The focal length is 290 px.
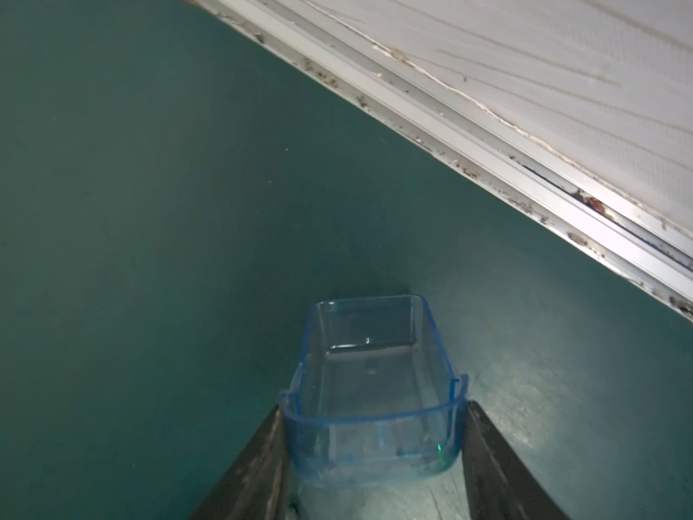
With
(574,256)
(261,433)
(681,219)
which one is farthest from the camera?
(681,219)

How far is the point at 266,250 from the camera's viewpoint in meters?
0.15

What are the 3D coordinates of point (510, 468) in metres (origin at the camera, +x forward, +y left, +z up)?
(0.065, -0.038, -0.045)

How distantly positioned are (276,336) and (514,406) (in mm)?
116

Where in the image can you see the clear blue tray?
(370,360)

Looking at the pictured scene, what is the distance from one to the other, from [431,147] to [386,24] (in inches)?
3.88

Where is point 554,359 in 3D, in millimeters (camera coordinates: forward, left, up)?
(130, -98, -44)

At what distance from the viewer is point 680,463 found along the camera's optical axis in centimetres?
11.8

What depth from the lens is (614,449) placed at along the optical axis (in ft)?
0.40

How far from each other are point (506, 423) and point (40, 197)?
26.3cm

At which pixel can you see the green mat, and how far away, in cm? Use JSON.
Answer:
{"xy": [126, 225], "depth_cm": 16.6}

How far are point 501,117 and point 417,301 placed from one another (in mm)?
142

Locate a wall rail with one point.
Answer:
[508, 166]

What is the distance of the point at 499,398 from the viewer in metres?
0.13

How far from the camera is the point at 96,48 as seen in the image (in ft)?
0.60

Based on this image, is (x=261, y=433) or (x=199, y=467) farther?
(x=199, y=467)

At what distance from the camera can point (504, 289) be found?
13.7 centimetres

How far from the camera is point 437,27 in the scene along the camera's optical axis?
16.7 centimetres

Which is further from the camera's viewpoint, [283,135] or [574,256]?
[283,135]

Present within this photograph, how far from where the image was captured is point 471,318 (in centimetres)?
13.7
